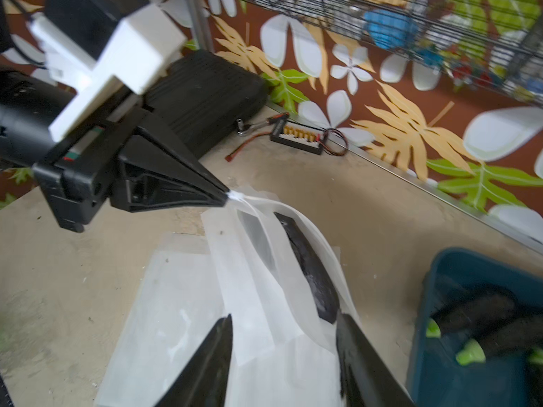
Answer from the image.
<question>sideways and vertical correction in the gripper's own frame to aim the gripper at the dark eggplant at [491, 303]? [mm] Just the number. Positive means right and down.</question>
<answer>(314, 209)</answer>
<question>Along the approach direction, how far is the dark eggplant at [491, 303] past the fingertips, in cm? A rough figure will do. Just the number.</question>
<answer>19</answer>
